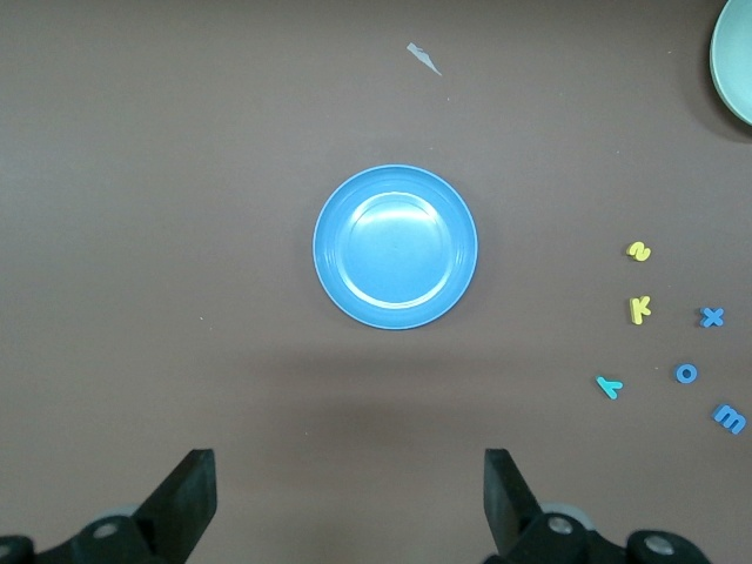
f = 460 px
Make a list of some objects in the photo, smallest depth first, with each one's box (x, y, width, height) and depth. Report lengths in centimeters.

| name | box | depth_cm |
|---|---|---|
| yellow letter | [627, 241, 24, 21] | 56.1 |
| blue plate | [313, 164, 165, 165] | 56.2 |
| yellow letter | [630, 296, 21, 29] | 56.5 |
| blue letter | [674, 363, 24, 21] | 57.0 |
| blue letter | [713, 404, 33, 31] | 57.1 |

